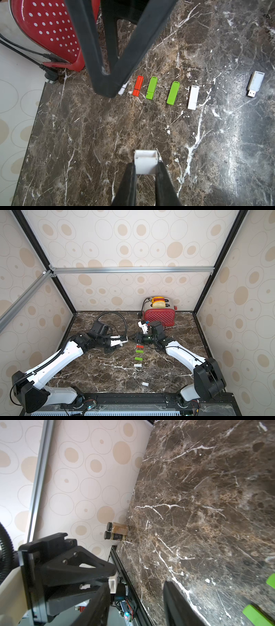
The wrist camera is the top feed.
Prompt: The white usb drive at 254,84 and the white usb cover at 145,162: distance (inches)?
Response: 11.7

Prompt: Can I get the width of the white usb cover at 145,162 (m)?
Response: 0.018

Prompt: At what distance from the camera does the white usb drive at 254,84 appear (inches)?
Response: 9.8

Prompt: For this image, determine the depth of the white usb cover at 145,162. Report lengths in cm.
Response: 8.9

